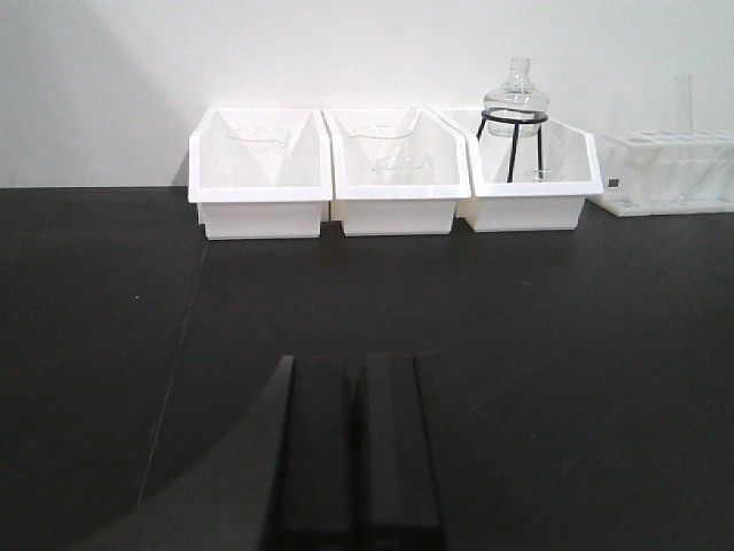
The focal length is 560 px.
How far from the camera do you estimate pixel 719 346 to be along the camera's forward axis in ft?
1.53

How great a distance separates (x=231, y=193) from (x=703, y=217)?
0.61m

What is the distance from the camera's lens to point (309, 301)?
0.52 meters

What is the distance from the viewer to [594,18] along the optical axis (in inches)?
31.63

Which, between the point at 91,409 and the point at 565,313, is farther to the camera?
the point at 565,313

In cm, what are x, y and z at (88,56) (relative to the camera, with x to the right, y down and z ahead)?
(-34.3, -25.0, 74.5)

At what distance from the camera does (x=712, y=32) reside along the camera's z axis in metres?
0.84

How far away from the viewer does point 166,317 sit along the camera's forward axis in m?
0.49

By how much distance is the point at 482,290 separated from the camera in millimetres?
544

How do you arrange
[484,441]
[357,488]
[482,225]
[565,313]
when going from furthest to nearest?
[482,225] > [565,313] > [484,441] > [357,488]

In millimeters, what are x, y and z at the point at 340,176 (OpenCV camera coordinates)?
(-14, -82, 634)

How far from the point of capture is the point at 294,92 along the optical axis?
799 millimetres

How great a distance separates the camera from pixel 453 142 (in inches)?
26.15

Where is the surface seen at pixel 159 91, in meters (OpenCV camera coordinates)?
(-0.262, -0.214, 0.774)

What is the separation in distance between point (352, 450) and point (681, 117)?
38.47 inches

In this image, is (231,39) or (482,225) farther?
(231,39)

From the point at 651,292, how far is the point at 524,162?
0.24 m

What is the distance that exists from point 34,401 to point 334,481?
1.224 ft

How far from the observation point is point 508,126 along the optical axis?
684 millimetres

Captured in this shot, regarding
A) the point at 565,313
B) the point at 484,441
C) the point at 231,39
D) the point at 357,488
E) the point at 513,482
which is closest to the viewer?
the point at 357,488

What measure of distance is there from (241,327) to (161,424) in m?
0.12

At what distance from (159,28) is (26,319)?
43.4 centimetres

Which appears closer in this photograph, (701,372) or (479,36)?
(701,372)
